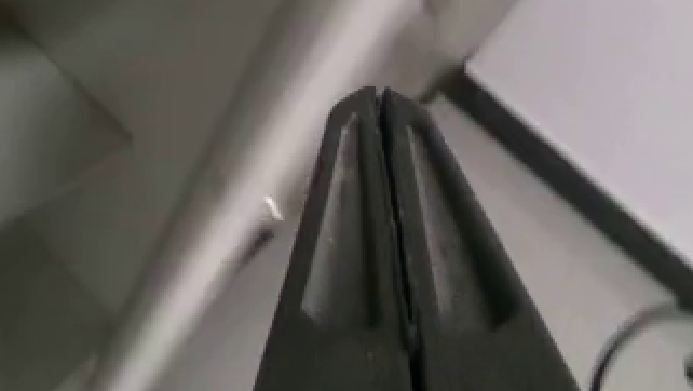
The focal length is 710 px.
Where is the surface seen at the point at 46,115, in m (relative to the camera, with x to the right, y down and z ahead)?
(-0.235, -0.062, 0.533)

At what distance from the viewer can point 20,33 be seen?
1.719ft

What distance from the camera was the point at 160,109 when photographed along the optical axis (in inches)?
18.87

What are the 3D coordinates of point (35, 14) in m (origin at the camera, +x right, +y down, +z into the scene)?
(-0.229, -0.133, 0.495)

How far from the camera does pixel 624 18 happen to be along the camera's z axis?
1.152m

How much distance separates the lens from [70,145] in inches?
20.97

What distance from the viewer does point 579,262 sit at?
1.176 metres

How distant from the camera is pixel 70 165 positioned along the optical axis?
0.534 meters

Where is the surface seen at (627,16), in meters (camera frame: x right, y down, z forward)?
(0.460, -0.296, 1.149)

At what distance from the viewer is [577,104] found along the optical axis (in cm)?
123.4

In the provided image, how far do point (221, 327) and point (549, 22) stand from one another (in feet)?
2.379

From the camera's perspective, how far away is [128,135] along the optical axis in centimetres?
50.9

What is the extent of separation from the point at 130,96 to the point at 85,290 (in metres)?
0.242

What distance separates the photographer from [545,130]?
125.2 centimetres
